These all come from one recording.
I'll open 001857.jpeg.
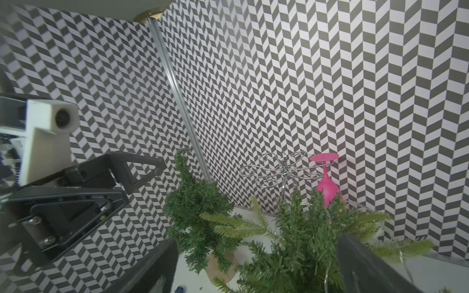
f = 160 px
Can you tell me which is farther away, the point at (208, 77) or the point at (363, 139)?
The point at (208, 77)

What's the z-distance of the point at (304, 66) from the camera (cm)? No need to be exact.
45 centimetres

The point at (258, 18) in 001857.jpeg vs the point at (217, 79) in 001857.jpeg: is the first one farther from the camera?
No

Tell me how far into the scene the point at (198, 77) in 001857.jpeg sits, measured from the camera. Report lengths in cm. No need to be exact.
71 centimetres

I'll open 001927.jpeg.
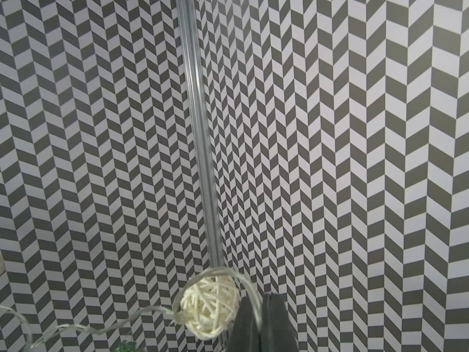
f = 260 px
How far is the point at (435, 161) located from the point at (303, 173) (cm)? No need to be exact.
18 centimetres

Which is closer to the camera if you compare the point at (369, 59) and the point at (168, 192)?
The point at (369, 59)

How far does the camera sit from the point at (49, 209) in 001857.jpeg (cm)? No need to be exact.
15 centimetres

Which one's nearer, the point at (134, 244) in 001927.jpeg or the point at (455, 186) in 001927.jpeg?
The point at (455, 186) in 001927.jpeg

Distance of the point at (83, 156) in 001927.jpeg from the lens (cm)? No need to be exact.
53 centimetres

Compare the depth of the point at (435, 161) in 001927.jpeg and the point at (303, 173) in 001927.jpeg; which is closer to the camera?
The point at (435, 161) in 001927.jpeg

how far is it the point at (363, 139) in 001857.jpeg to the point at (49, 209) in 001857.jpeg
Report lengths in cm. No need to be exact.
58 centimetres

